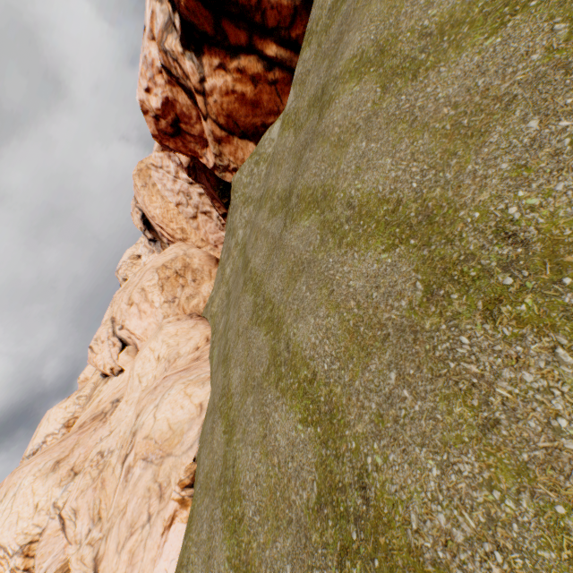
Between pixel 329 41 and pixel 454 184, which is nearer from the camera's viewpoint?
pixel 454 184

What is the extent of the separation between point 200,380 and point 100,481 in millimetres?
6957

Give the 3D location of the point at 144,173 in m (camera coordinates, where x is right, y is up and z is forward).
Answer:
(-31.55, 25.18, 63.69)

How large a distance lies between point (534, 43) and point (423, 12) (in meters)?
2.95

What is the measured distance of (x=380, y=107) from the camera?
5535mm

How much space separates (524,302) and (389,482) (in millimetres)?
2163

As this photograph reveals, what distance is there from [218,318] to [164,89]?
1985cm

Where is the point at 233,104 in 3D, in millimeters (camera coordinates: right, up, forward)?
(-3794, 12977, 20406)

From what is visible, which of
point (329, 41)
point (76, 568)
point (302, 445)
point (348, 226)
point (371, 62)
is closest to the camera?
point (302, 445)

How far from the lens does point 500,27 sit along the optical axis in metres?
3.72

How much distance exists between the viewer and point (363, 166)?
552 centimetres

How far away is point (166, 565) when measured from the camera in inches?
322

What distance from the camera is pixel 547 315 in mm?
2318

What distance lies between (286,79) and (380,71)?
590 inches

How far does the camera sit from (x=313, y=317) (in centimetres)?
535

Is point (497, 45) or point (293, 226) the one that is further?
point (293, 226)

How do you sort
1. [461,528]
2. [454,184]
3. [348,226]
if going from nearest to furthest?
[461,528] → [454,184] → [348,226]

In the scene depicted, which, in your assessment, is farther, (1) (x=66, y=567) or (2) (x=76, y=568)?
(1) (x=66, y=567)

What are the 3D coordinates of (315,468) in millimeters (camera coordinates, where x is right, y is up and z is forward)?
(419, -2623, 4125)

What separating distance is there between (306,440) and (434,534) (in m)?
2.38

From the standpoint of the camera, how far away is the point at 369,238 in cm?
472

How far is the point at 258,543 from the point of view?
15.4ft

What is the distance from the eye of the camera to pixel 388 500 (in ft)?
9.41
